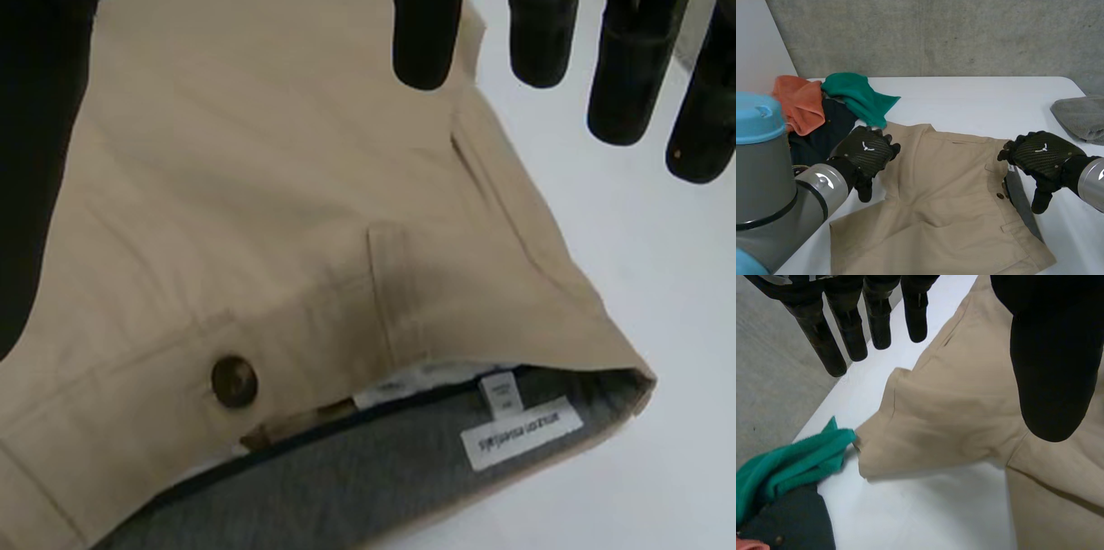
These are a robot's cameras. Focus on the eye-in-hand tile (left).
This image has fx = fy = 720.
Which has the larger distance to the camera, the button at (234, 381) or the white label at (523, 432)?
The white label.
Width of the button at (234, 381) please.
1.6cm.
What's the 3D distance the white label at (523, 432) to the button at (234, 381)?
13.6cm.
